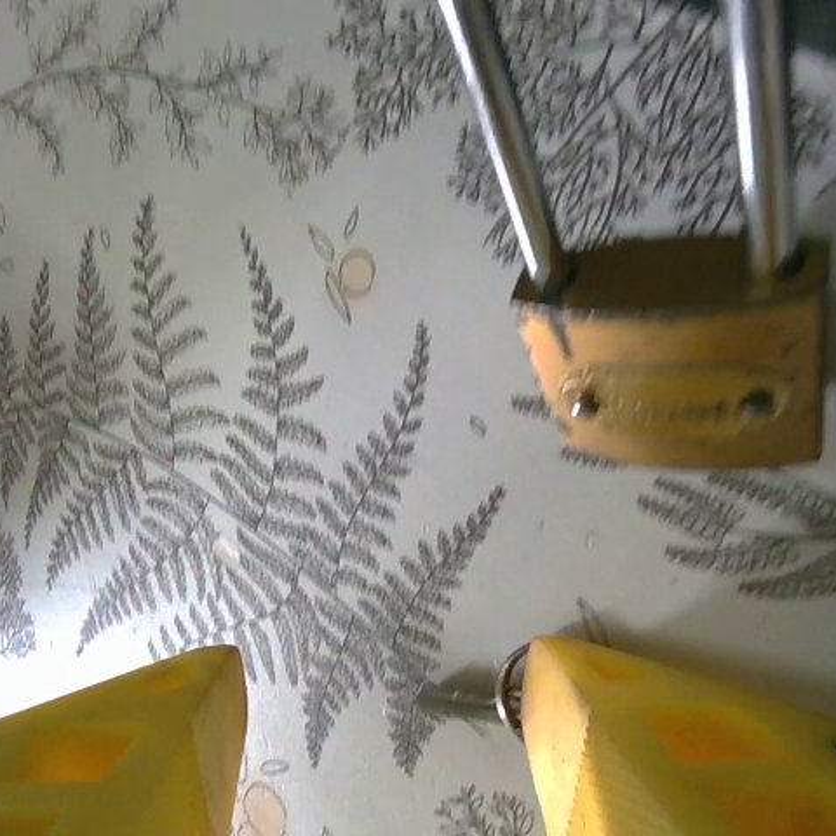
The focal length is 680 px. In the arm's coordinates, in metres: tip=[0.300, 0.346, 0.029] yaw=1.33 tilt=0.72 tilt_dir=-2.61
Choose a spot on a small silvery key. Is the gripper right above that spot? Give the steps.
Small silvery key: at (512, 690)
Spot straight below the gripper: (443, 647)
Error right in the image ≈ 0.012 m
Error up in the image ≈ -0.005 m
Image right, in the arm's axes = (cos(yaw), sin(yaw)) = (cos(1.33), sin(1.33)) = (0.238, 0.971)
Image up, in the arm's axes = (-sin(yaw), cos(yaw)) = (-0.971, 0.238)
Move = error right * image right + error up * image up = 0.012 * (0.238, 0.971) + (-0.005) * (-0.971, 0.238) = (0.008, 0.010) m
Target = tip + move = (0.300, 0.346) + (0.008, 0.010) = (0.308, 0.356) m
Distance to move = sqrt(0.008^2 + 0.010^2) = 0.013 m
Lined up (within 0.02 m)? 0.013 < 0.02, so yes
